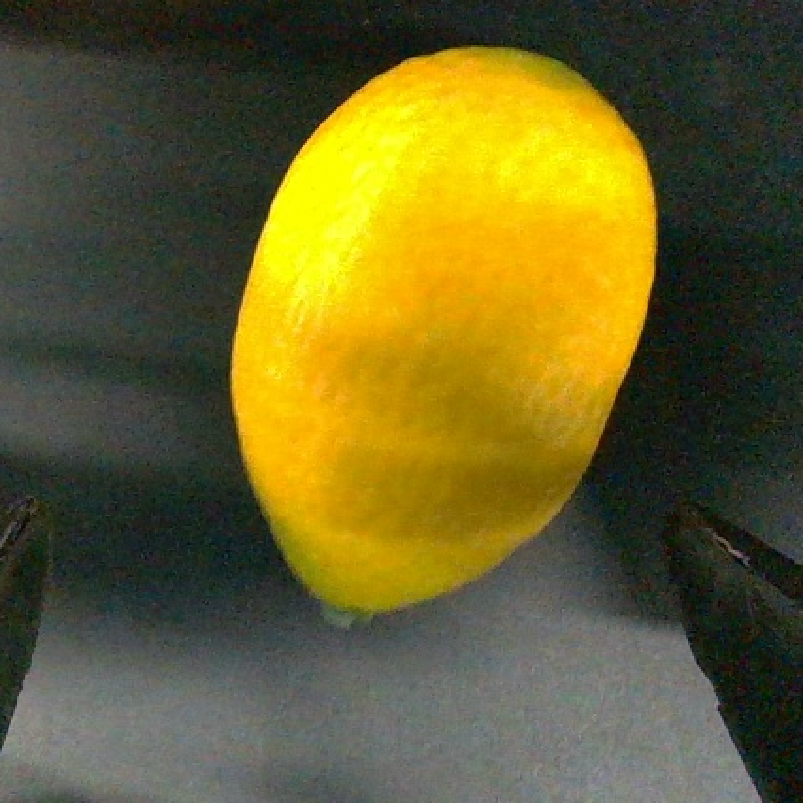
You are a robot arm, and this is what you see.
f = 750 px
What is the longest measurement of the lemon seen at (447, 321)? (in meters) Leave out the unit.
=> 0.078
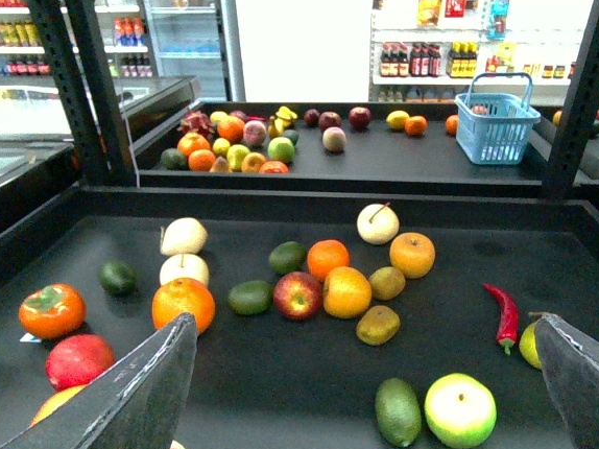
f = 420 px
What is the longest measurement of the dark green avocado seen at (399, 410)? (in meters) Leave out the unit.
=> 0.083
